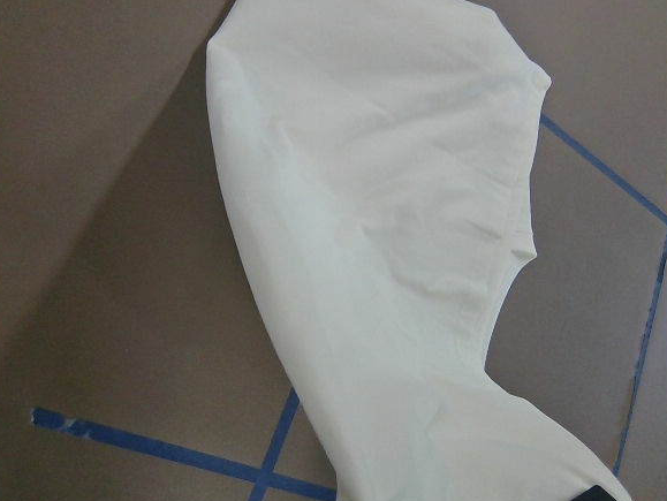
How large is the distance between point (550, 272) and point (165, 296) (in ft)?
1.208

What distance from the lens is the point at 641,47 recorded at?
618mm

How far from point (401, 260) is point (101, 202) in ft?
0.745

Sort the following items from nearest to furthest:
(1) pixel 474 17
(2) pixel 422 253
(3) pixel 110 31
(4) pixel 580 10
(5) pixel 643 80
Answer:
(3) pixel 110 31 → (2) pixel 422 253 → (1) pixel 474 17 → (4) pixel 580 10 → (5) pixel 643 80

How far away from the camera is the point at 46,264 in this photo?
32.8cm

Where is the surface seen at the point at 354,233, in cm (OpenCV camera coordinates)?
(1.6, -1.3, 41.5)

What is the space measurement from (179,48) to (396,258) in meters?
0.224

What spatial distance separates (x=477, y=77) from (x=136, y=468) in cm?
41.2

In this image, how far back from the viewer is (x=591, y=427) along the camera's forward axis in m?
0.552

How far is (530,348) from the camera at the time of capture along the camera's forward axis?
514mm

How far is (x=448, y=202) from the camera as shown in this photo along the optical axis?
1.514 feet

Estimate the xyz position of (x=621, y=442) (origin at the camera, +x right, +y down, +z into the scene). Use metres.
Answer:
(0.311, 0.208, 0.573)

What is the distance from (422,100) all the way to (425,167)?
56 mm

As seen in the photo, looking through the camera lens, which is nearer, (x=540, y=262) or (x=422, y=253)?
(x=422, y=253)

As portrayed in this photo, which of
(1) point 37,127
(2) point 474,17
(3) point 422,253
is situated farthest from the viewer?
(2) point 474,17

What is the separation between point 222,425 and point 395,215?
208 mm

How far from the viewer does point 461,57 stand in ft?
1.535

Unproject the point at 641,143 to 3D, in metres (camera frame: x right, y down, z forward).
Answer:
(0.350, -0.122, 0.610)

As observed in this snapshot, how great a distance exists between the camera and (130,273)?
351 mm

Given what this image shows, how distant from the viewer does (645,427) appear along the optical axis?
0.595 m

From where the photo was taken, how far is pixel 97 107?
34.6cm

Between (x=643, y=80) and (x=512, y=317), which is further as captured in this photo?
(x=643, y=80)

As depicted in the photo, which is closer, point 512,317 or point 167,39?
point 167,39
